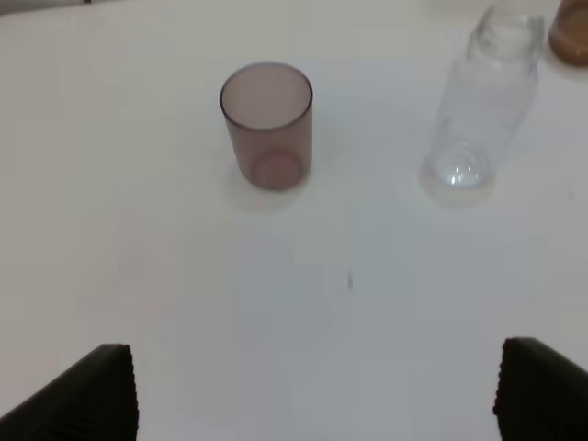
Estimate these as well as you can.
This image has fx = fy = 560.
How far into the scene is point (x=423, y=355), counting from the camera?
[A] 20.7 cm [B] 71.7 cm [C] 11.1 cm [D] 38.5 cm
[D] 38.5 cm

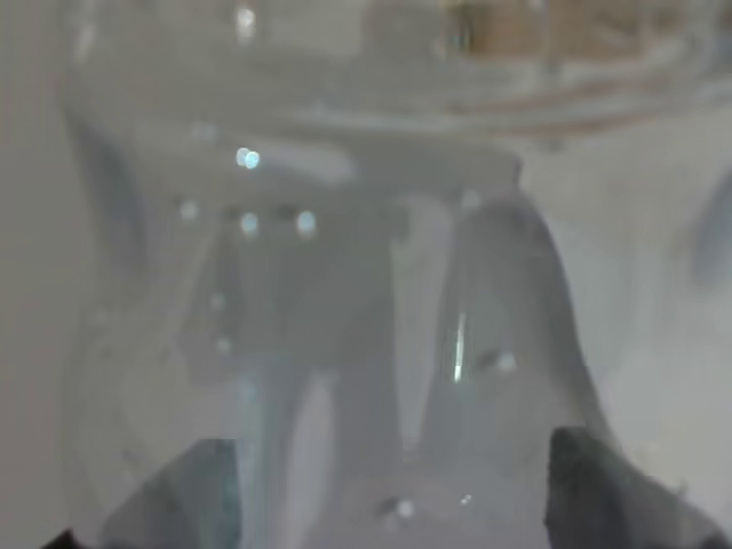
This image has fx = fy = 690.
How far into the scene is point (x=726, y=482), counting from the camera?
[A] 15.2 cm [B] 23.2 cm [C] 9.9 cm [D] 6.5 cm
[B] 23.2 cm

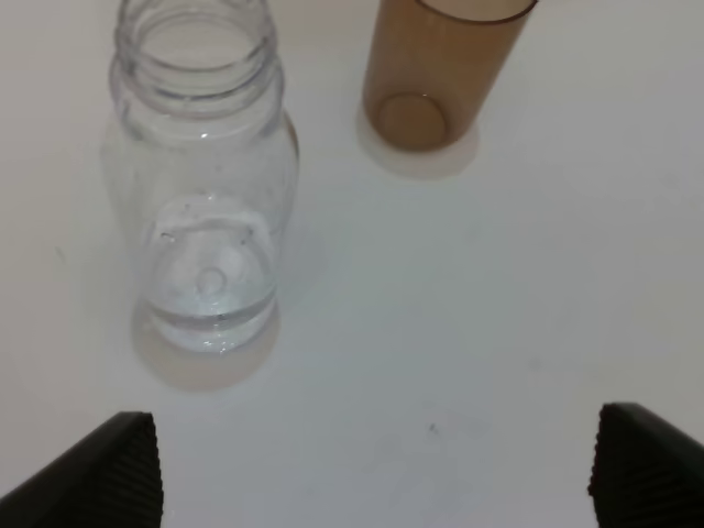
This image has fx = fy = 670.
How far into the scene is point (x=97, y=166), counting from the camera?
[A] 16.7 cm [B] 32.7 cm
[B] 32.7 cm

